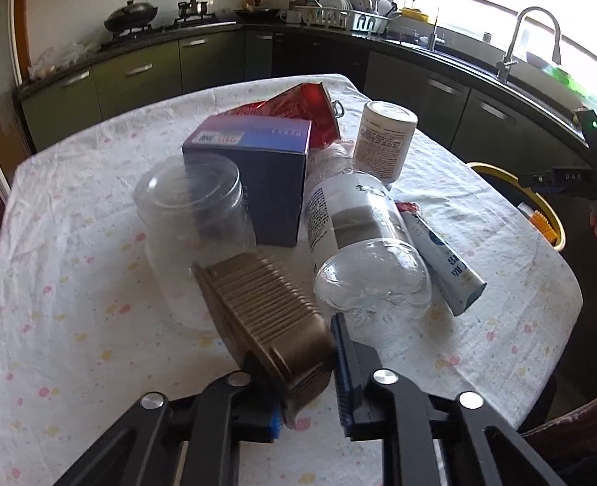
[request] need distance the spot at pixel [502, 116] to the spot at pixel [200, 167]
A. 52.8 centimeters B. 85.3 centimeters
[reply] B
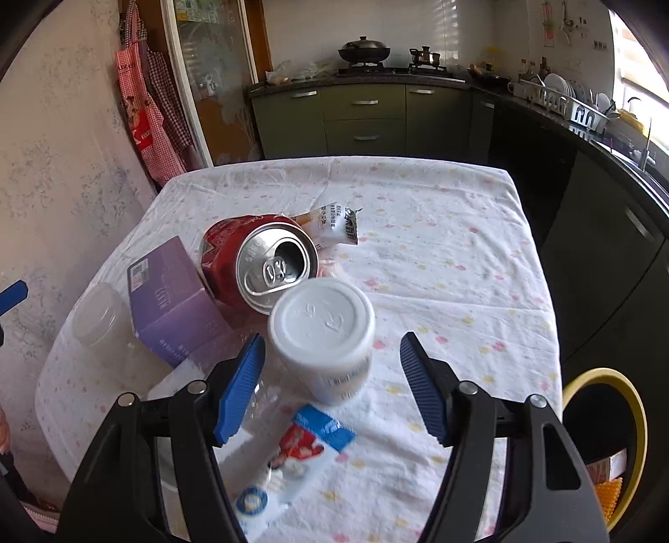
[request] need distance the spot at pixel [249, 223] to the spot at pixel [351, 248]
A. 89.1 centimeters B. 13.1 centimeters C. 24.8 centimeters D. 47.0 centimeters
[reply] B
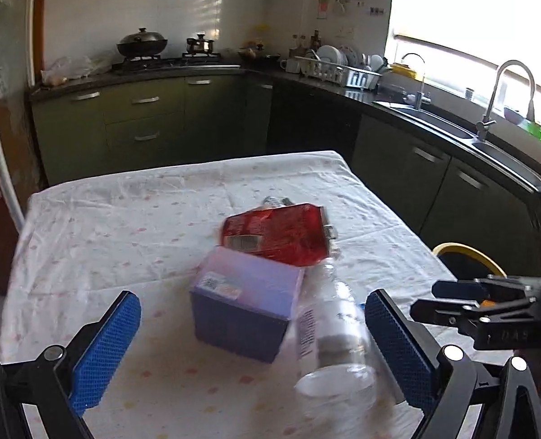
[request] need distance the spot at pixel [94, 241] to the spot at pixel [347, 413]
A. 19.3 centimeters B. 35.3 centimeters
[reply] B
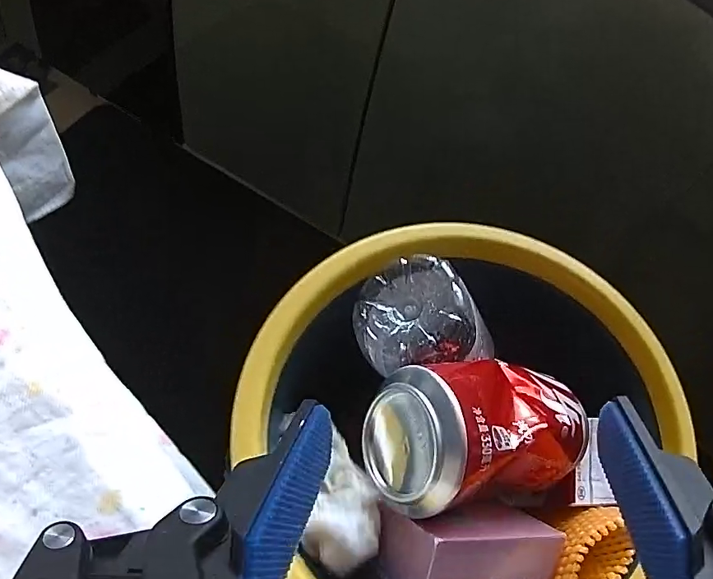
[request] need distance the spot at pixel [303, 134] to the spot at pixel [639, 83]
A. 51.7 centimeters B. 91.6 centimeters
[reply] A
